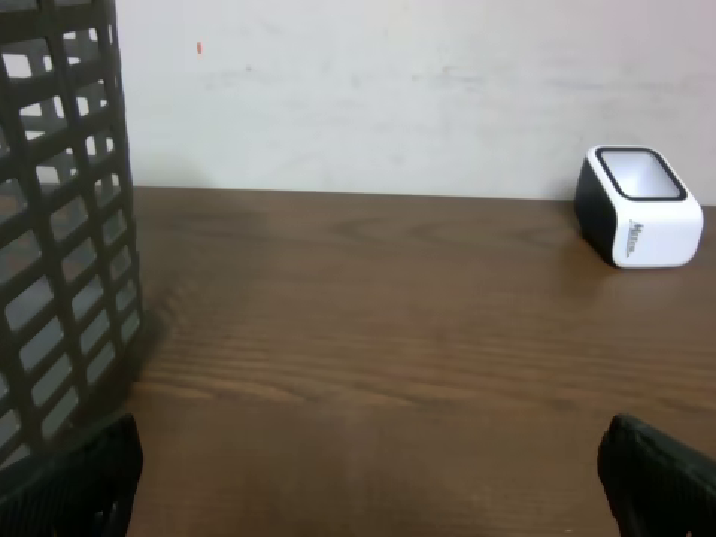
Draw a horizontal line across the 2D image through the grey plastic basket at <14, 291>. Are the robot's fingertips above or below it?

Below

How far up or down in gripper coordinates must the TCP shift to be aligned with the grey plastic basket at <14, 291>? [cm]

Down 2.1 cm

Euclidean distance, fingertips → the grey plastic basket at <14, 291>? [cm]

About 17.5 cm

